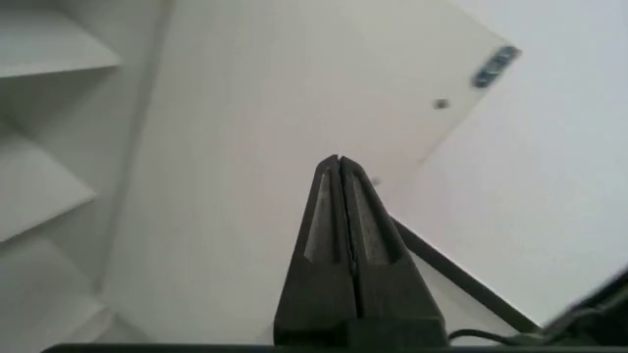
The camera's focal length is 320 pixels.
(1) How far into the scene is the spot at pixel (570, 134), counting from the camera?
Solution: Roughly 0.462m.
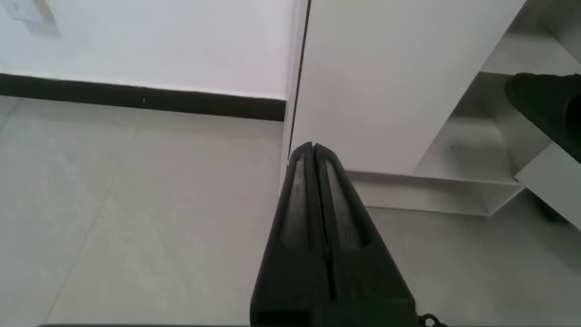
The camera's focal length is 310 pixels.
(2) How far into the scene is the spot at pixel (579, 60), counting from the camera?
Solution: Roughly 0.552m.
